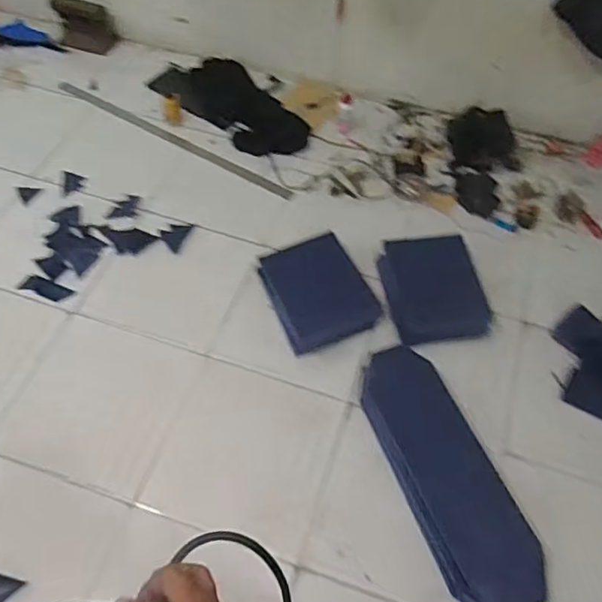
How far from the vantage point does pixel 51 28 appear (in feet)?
7.047

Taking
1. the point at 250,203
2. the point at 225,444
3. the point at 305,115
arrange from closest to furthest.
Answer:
the point at 225,444 < the point at 250,203 < the point at 305,115

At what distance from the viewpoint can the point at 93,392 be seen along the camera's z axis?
1452 mm

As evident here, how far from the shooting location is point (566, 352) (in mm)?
1492

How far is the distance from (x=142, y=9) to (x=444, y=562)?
1.987m

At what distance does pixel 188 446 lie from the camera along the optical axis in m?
1.382

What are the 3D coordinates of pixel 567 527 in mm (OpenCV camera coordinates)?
(631, 535, 1313)

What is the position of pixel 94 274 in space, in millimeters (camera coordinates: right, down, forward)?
(-594, -78, 1630)

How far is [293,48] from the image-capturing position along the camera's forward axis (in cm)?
192.3

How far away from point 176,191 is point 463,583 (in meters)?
1.324

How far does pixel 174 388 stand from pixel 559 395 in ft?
3.279

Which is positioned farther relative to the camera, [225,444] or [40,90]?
[40,90]

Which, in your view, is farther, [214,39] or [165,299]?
[214,39]

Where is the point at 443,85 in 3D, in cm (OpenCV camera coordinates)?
(48.3, -72.9, 184.4)

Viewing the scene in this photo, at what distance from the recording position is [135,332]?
1.577m

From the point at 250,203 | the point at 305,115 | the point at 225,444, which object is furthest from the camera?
the point at 305,115

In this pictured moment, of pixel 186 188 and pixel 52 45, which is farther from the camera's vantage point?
pixel 52 45

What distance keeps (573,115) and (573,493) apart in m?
1.116

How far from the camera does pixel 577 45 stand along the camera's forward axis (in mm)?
1559

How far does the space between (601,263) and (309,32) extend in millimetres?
1209

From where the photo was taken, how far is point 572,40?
5.108 ft

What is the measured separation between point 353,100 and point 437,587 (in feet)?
4.947

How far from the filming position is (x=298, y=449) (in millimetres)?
1363
